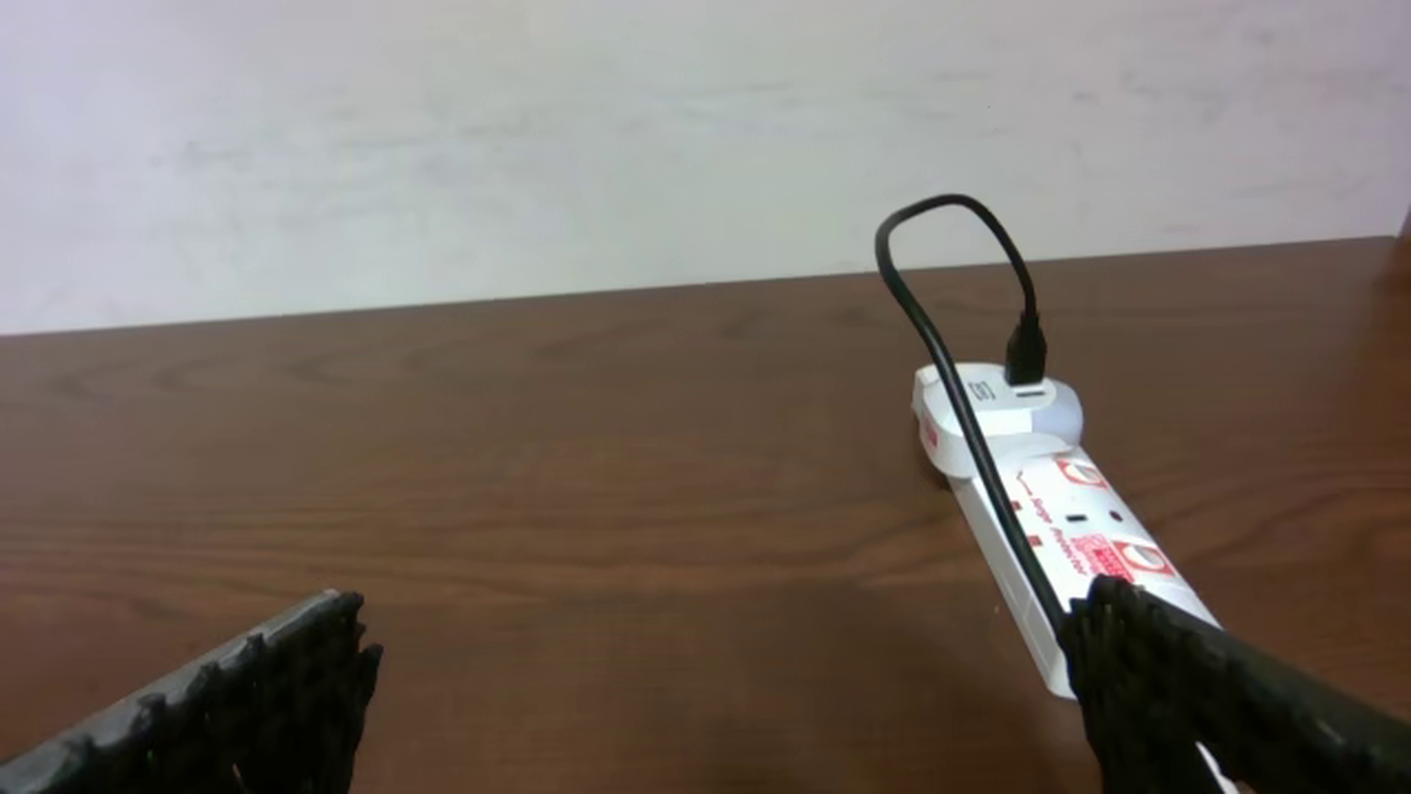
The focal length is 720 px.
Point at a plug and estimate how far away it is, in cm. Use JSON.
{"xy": [1026, 351], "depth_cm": 32.9}
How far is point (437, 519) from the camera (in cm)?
37.8
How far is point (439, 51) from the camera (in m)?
0.530
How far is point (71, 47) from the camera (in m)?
0.527
